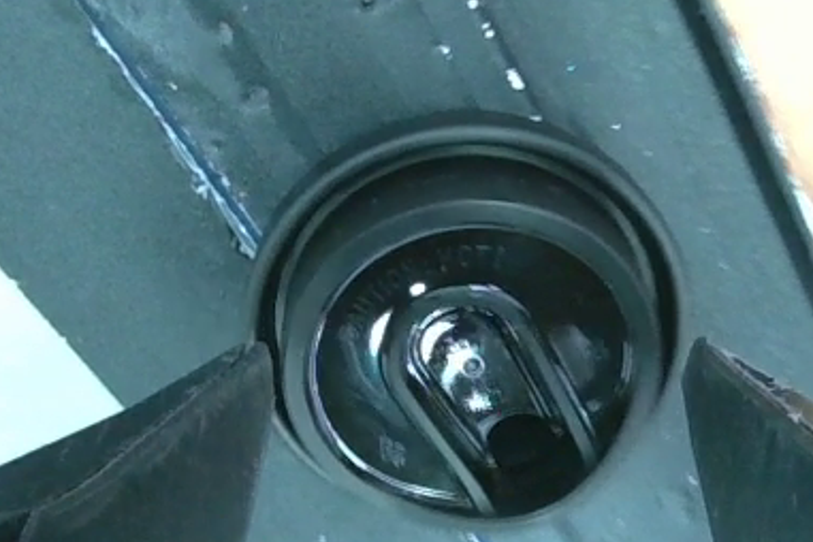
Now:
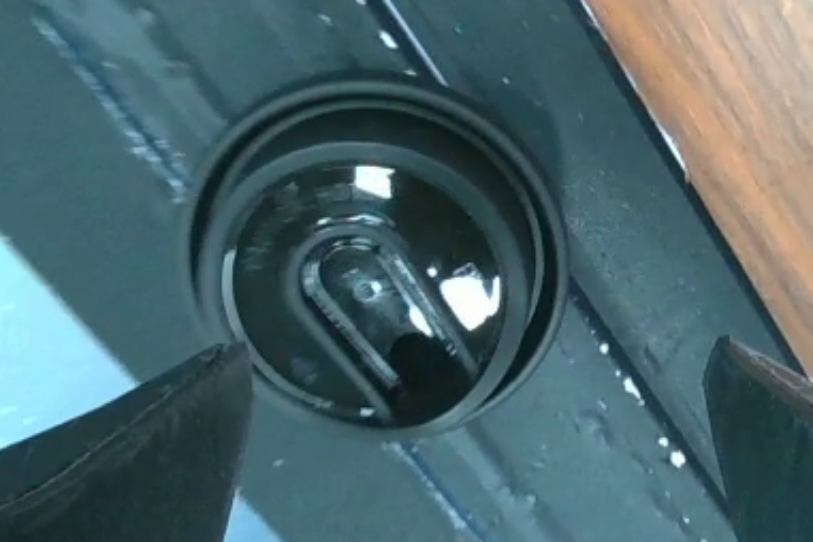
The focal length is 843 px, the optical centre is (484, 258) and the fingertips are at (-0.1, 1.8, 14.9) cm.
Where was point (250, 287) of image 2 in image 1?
[339, 357]
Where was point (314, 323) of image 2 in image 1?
[411, 400]
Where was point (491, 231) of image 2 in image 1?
[626, 300]
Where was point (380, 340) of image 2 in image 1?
[483, 420]
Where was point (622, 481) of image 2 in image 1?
out of view
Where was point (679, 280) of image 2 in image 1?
[771, 343]
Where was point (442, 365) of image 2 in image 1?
[550, 447]
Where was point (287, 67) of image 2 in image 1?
[392, 103]
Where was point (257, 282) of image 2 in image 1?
[348, 353]
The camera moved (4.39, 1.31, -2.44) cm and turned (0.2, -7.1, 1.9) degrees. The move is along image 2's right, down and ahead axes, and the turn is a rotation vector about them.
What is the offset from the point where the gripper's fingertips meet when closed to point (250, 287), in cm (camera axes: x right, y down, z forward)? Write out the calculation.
In image 1: (339, 357)
Lens distortion: small
Without the rotation = (339, 357) rotated by (-0.2, 7.1, -1.9) degrees = (448, 362)
Shift in x = 448 - 250 = 198 px
Pixels from centre = 448 - 484 = -36 px
Depth = (focal length * move right - pixels from centre * move ahead) / shift = (843 * 4.39 - (-36) * (-2.44)) / 198 = (3700.77 - 87.84) / 198 = 3612.93 / 198 = 18.2 cm
Right of the camera = (x - centre x) * depth / focal length = (250 - 484) * 18.2 / 843 = -5.1 cm
Down from the camera = (y - centre y) * depth / focal length = (287 - 258) * 18.2 / 843 = 0.6 cm
Offset = (right, down, depth) - fingertips = (-5.1, 0.6, 18.2) - (-0.1, 1.8, 14.9) = (-5.0, -1.2, 3.3) cm
Between the fingers? no
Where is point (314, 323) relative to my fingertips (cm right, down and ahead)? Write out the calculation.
In image 1: (411, 400)
Lens distortion: small
Without the rotation = (411, 400) rotated by (-0.2, 7.1, -1.9) degrees = (520, 403)
Shift in x = 520 - 314 = 206 px
Pixels from centre = 520 - 484 = 36 px
Depth = (focal length * move right - pixels from centre * move ahead) / shift = (843 * 4.39 - 36 * (-2.44)) / 206 = (3700.77 - (-87.84)) / 206 = 3788.61 / 206 = 18.4 cm
Right of the camera = (x - centre x) * depth / focal length = (314 - 484) * 18.4 / 843 = -3.7 cm
Down from the camera = (y - centre y) * depth / focal length = (323 - 258) * 18.4 / 843 = 1.4 cm
Offset = (right, down, depth) - fingertips = (-3.7, 1.4, 18.4) - (-0.1, 1.8, 14.9) = (-3.6, -0.4, 3.5) cm
Between the fingers? no
